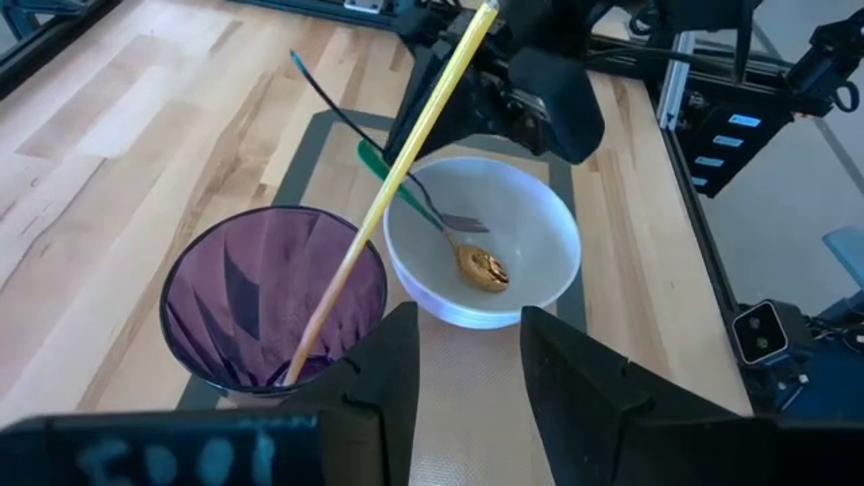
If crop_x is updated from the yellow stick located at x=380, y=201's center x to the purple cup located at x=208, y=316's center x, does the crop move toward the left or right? left
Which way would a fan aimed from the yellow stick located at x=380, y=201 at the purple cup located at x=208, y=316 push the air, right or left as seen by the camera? left
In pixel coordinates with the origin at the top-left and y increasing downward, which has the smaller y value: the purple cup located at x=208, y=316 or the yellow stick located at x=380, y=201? the yellow stick
